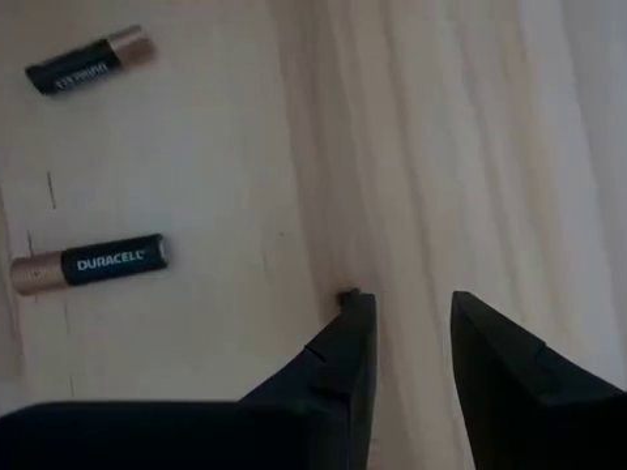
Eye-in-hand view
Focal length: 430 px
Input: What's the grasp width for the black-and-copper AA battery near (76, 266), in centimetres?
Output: Something like 1.3 cm.
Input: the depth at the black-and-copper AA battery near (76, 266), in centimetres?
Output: Looks like 14.6 cm.
